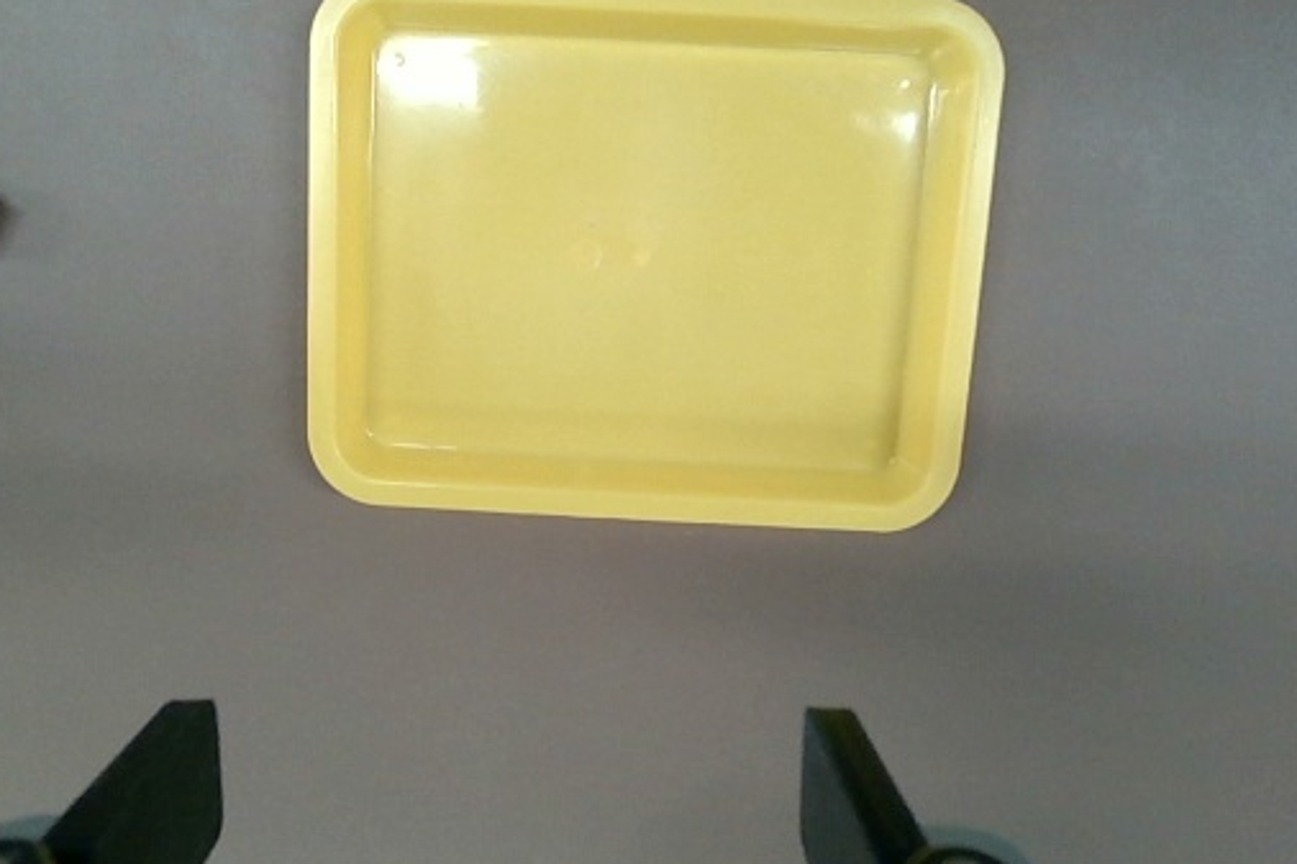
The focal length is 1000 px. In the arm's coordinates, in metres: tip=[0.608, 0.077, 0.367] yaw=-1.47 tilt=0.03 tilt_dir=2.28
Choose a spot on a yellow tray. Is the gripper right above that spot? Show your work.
Yellow tray: at (649, 234)
Where the gripper would land: (578, 386)
Offset right in the picture ≈ 0.038 m
Offset up in the picture ≈ 0.080 m
Picture right, in the arm's axes = (cos(yaw), sin(yaw)) = (cos(-1.47), sin(-1.47)) = (0.101, -0.995)
Picture up, in the arm's axes = (-sin(yaw), cos(yaw)) = (0.995, 0.101)
Move = offset right · picture right + offset up · picture up = 0.038 · (0.101, -0.995) + 0.080 · (0.995, 0.101) = (0.083, -0.030) m
Goal = tip + move = (0.608, 0.077) + (0.083, -0.030) = (0.691, 0.047) m
Distance to move = √(0.083² + (-0.030)²) = 0.088 m
Lined up (within 0.02 m)? 0.088 ≥ 0.02, so no
